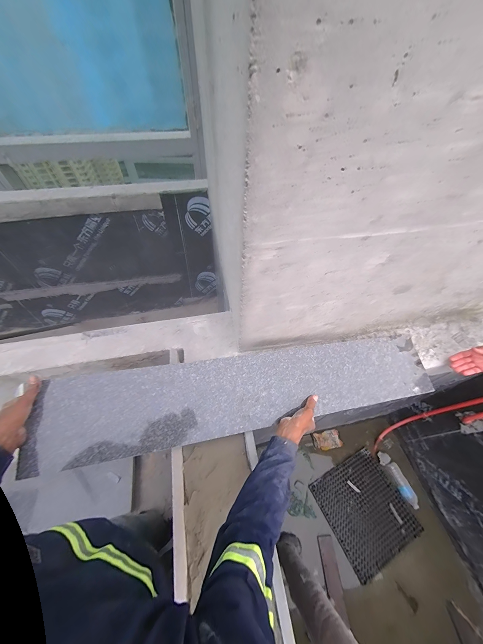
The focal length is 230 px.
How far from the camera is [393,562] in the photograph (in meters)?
1.454

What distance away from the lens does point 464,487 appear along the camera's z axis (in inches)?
49.27

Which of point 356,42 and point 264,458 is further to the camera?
point 264,458

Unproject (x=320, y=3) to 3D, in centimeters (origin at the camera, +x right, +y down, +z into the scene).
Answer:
(7.7, -31.1, 22.2)

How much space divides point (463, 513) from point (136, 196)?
102.96 inches

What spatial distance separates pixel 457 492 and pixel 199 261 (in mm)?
2226

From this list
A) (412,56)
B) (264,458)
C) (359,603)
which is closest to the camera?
(412,56)

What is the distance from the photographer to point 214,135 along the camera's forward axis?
133.4cm

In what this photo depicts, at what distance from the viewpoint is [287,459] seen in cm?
48.3

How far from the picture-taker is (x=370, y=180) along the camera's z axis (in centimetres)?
37.3

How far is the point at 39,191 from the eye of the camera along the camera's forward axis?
1388 mm

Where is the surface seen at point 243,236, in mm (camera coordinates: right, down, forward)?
(5, -159, 421)

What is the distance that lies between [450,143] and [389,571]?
2222 millimetres

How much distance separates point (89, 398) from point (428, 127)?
806 mm

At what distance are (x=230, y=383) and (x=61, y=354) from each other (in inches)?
23.27

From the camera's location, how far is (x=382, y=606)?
1.248 m

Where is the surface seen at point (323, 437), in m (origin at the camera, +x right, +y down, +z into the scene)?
(0.589, 0.828, 1.627)

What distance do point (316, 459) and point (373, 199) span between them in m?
1.657

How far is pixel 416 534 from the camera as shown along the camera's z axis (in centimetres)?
131.4

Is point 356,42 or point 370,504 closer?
point 356,42

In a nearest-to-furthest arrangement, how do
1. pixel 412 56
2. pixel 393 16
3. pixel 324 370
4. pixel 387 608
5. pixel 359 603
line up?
pixel 393 16 < pixel 412 56 < pixel 324 370 < pixel 387 608 < pixel 359 603

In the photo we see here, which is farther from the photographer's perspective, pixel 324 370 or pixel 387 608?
pixel 387 608

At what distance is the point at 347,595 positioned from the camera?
1490mm
